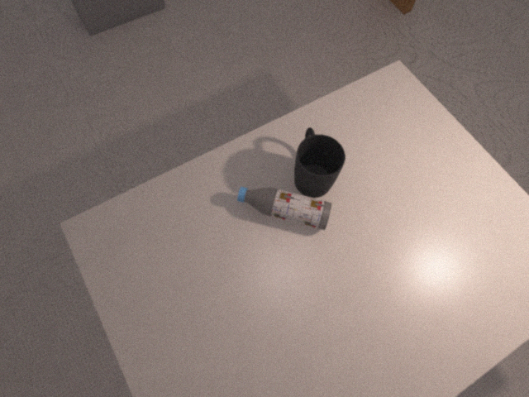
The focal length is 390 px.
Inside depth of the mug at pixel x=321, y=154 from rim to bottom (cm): 10.4
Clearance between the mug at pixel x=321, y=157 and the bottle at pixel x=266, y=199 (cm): 1.3
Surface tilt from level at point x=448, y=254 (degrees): 0
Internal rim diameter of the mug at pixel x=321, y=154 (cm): 8.7
